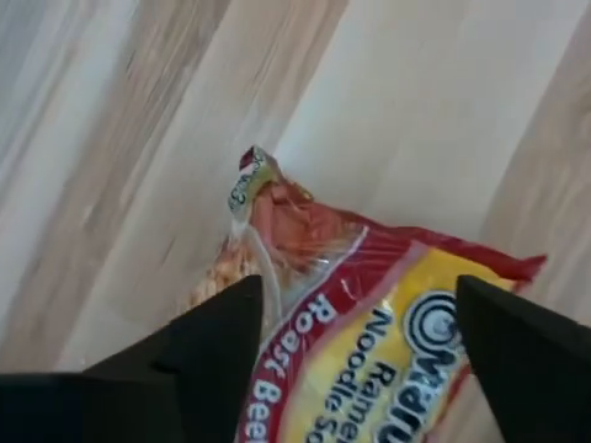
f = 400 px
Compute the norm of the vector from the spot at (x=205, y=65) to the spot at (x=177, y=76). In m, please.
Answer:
As the crow flies, the spot at (x=205, y=65) to the spot at (x=177, y=76) is 0.013 meters.
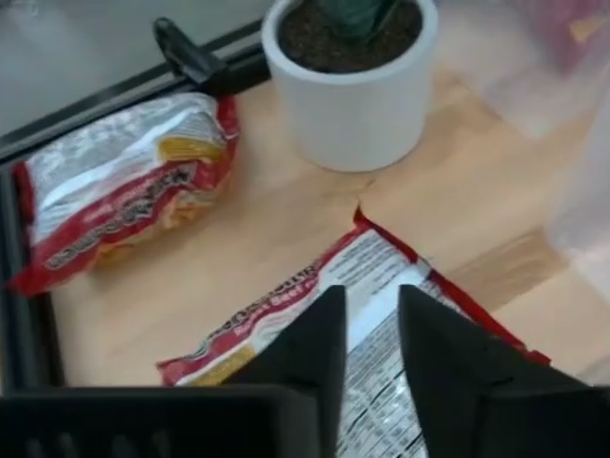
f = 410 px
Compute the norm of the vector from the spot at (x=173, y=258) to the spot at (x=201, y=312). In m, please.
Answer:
As the crow flies, the spot at (x=173, y=258) to the spot at (x=201, y=312) is 0.044 meters.
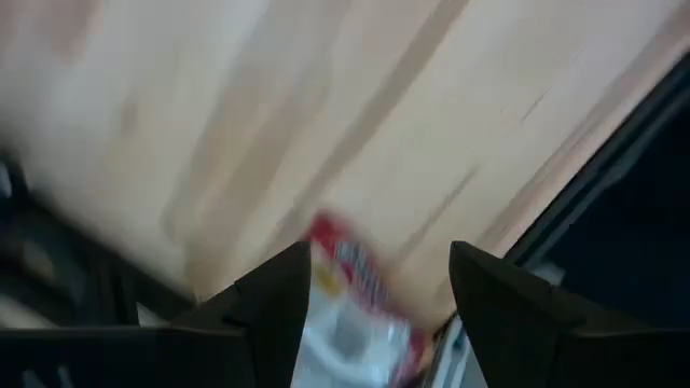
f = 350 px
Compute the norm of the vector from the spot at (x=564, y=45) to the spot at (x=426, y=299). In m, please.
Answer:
As the crow flies, the spot at (x=564, y=45) to the spot at (x=426, y=299) is 0.241 meters.
